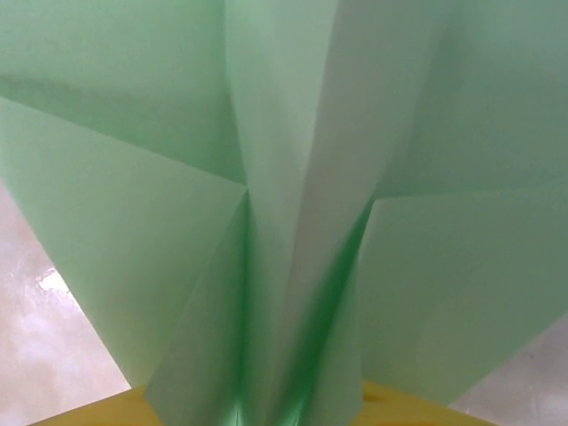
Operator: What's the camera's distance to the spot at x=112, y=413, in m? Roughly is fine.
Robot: Approximately 0.07 metres.
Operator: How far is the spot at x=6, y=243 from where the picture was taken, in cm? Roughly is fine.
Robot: About 10 centimetres from the camera.
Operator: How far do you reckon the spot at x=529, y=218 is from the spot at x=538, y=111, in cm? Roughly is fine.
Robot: About 2 centimetres.
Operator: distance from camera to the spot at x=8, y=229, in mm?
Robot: Depth: 103 millimetres.
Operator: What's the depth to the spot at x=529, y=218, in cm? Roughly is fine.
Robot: About 8 centimetres.
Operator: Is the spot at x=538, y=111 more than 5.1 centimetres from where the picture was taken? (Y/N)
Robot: Y
